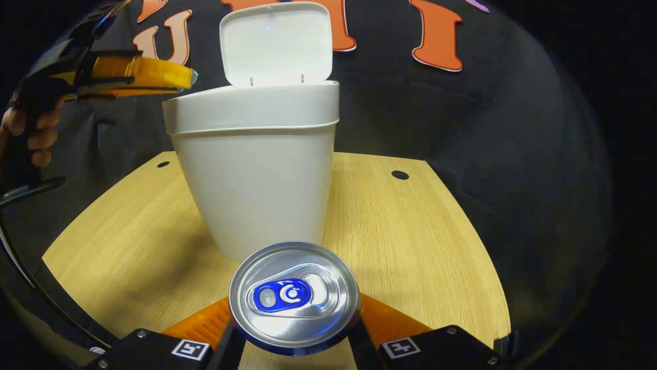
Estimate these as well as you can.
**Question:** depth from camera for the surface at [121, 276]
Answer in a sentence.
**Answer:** From the viewpoint of this photo, the surface at [121, 276] is 21.6 centimetres away.

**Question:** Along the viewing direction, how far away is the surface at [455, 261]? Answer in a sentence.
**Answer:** The range from the camera to the surface at [455, 261] is 32.8 centimetres.

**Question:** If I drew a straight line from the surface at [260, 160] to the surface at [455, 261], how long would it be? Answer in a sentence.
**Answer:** Going straight from the surface at [260, 160] to the surface at [455, 261] covers 38.8 centimetres.

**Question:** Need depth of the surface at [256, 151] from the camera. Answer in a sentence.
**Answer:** The z-distance from the camera to the surface at [256, 151] is 19.6 centimetres.

